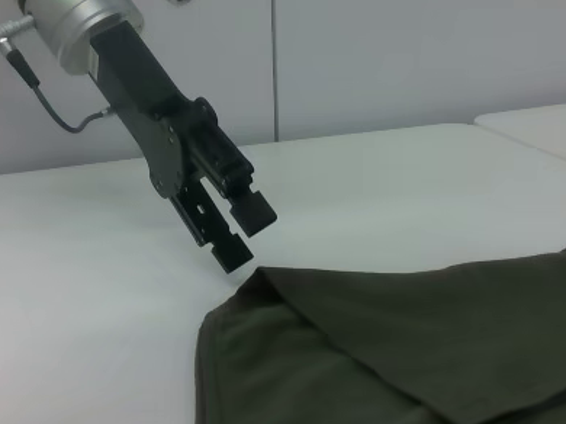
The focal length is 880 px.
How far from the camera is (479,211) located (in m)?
0.66

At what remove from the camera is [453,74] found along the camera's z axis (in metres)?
0.92

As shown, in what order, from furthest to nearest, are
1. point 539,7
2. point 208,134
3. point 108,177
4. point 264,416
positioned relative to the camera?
point 539,7
point 108,177
point 208,134
point 264,416

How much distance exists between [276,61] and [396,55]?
0.424 feet

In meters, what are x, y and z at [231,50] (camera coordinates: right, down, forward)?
(-0.049, -0.154, 0.828)

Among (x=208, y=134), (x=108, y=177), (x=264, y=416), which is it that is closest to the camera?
(x=264, y=416)

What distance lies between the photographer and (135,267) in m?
0.57

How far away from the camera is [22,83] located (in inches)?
29.96

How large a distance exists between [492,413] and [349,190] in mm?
330

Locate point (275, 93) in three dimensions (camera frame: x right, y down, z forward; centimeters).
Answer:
(-0.8, -11.6, 86.0)

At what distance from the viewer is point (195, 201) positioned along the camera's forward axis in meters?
0.55

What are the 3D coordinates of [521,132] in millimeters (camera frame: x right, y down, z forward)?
(230, -77, 860)

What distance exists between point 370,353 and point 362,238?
0.17 metres

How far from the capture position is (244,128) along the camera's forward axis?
861 millimetres

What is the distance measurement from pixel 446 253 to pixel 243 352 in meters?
0.18

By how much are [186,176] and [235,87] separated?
34.1 centimetres

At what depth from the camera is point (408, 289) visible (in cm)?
51.3

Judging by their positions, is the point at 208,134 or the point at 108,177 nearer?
the point at 208,134

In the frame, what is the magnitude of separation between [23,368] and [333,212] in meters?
0.28

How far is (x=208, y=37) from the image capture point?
0.82 meters

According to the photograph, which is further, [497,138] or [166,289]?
[497,138]

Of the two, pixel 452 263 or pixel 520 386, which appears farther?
pixel 452 263

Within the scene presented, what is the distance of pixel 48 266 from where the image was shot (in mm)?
571
